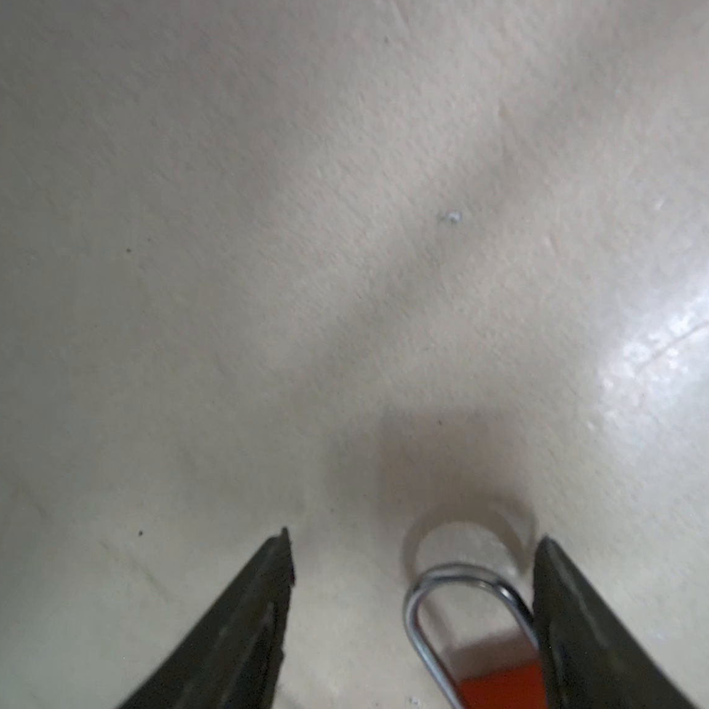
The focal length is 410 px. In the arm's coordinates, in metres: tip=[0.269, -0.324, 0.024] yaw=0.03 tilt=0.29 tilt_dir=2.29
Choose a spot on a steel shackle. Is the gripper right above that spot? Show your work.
Steel shackle: at (468, 588)
Going straight down, the gripper lands at: (416, 531)
Error right in the image ≈ 0.013 m
Error up in the image ≈ -0.014 m
Image right, in the arm's axes = (cos(yaw), sin(yaw)) = (cos(0.03), sin(0.03)) = (1.000, 0.030)
Image up, in the arm's axes = (-sin(yaw), cos(yaw)) = (-0.030, 1.000)
Move = error right × image right + error up × image up = 0.013 × (1.000, 0.030) + (-0.014) × (-0.030, 1.000) = (0.013, -0.014) m
Goal = tip + move = (0.269, -0.324) + (0.013, -0.014) = (0.282, -0.338) m
Distance to move = √(0.013² + (-0.014)²) = 0.019 m
Lined up (within 0.02 m)? 0.019 < 0.02, so yes
